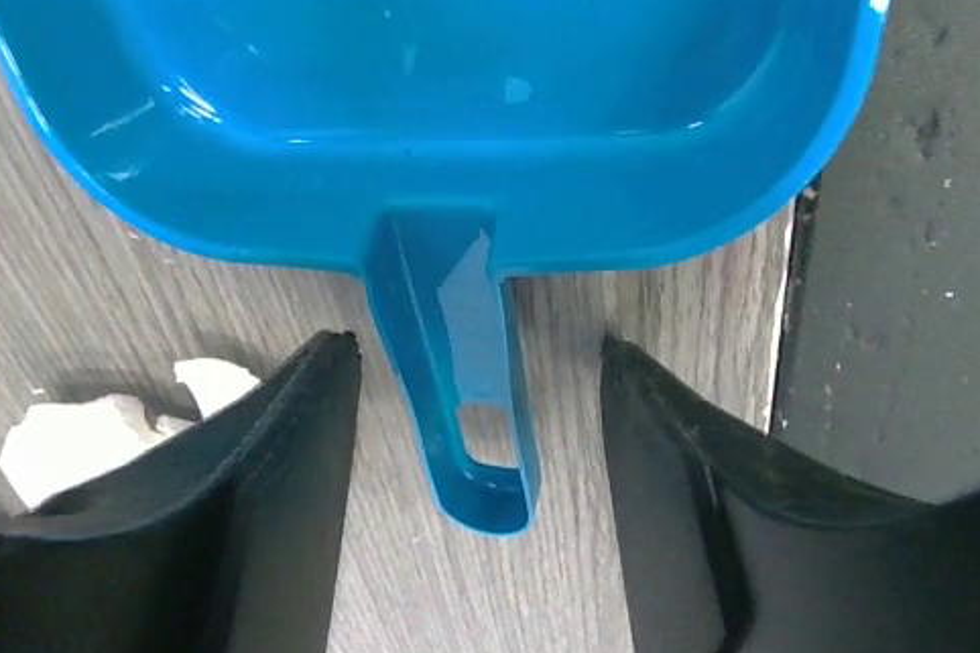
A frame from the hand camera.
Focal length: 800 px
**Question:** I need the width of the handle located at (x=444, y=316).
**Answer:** 2.0 centimetres

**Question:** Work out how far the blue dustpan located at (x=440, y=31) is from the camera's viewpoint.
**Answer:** Roughly 11.8 centimetres.

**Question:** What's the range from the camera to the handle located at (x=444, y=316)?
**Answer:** It's 13.2 centimetres away.

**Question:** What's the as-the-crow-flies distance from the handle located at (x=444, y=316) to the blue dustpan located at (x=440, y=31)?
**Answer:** 4.5 centimetres

